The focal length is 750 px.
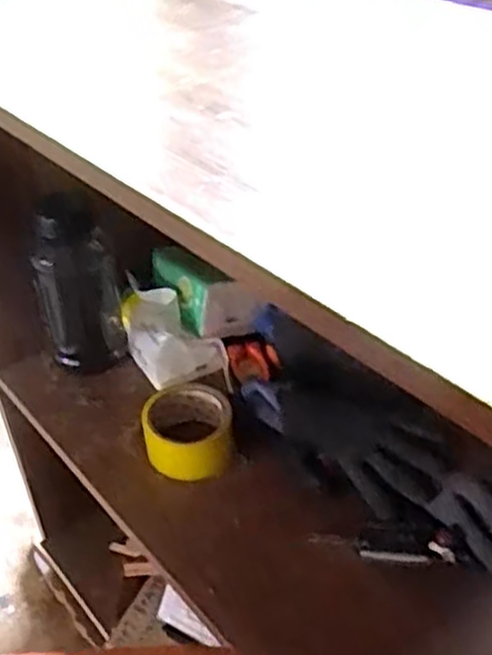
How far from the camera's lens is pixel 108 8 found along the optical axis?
815 millimetres

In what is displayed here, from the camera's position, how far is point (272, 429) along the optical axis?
2.648 feet

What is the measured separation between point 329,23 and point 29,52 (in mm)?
315

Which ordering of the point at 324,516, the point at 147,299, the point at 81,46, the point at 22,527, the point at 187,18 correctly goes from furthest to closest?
the point at 22,527 > the point at 147,299 > the point at 81,46 > the point at 324,516 > the point at 187,18

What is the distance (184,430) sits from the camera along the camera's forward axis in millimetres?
835

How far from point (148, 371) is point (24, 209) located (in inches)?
9.32

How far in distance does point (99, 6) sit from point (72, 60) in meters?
0.070

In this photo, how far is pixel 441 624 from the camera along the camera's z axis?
26.49 inches

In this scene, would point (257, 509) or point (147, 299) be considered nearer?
point (257, 509)

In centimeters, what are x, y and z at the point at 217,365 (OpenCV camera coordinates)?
(-3.6, 4.6, 91.3)

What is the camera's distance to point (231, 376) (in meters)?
0.913

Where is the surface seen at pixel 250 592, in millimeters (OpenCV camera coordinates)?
(4, 257, 731)

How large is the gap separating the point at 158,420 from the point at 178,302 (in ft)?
0.541

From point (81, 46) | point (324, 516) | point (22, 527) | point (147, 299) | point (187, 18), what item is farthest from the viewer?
point (22, 527)

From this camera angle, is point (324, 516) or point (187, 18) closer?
point (187, 18)

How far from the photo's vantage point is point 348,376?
2.633 ft

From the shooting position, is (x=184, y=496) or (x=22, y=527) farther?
(x=22, y=527)

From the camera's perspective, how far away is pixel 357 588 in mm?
711

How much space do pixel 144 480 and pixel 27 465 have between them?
1.115ft

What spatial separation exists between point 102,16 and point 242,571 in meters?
0.607

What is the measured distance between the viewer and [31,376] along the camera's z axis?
923mm

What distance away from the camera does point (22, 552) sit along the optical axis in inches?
49.38

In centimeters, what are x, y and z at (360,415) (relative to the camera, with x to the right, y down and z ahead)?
(11.7, 9.1, 79.3)
